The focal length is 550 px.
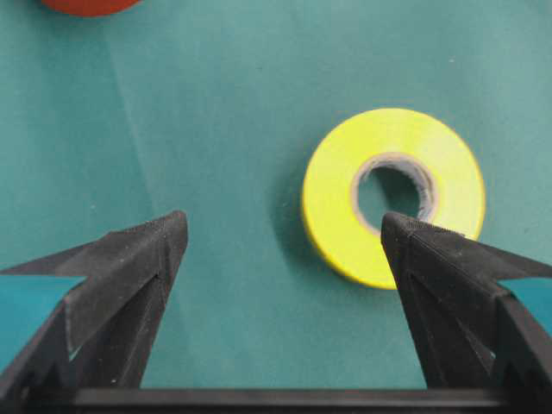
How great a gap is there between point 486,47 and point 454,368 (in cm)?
18.1

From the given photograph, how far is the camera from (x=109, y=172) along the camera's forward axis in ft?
0.78

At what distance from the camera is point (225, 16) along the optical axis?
0.827 ft

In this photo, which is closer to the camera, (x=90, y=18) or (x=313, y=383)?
(x=313, y=383)

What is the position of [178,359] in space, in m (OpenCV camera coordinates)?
(-0.037, 0.064, 0.226)

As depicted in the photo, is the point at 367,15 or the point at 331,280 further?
the point at 367,15

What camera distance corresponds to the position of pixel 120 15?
0.25m

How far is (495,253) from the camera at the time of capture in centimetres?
12.0

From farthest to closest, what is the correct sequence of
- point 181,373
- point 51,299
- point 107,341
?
point 181,373, point 107,341, point 51,299

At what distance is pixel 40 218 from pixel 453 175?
0.567 ft

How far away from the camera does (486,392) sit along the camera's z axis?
0.289 ft

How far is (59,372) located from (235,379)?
139mm

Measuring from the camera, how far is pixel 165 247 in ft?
0.48

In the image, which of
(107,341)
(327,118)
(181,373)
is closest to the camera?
(107,341)

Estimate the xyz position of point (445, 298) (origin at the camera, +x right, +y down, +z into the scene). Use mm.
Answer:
(37, 20, 113)

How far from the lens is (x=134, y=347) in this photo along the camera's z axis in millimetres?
130

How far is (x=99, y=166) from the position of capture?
0.24 meters

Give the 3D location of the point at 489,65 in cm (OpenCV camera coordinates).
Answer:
(10.2, -6.4, 25.2)

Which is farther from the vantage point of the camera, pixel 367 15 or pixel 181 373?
pixel 367 15

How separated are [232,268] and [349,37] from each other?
0.12 m

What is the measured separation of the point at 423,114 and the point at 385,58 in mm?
31

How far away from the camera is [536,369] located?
3.22 inches

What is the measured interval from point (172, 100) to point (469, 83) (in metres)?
0.14
